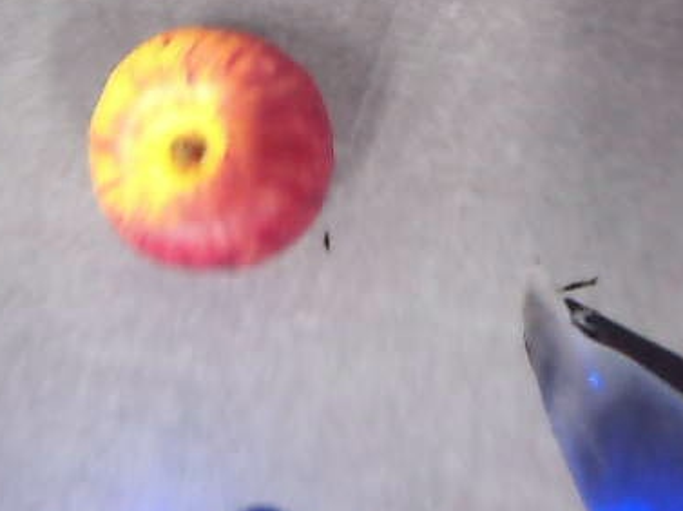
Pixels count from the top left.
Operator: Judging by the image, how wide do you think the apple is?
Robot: For the apple, the width is 0.069 m.
